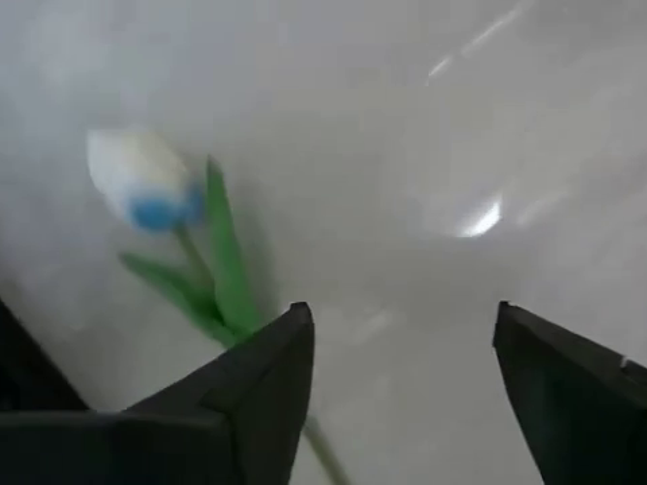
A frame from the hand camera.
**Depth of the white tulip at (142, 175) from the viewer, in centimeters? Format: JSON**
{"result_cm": 19.3}

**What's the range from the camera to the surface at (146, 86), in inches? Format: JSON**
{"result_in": 8.3}

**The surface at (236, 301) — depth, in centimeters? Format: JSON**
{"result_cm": 20.2}

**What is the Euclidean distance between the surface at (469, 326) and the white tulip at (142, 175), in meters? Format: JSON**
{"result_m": 0.161}

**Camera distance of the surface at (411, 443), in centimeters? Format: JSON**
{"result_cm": 21.0}

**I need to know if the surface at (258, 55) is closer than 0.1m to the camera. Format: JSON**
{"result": false}

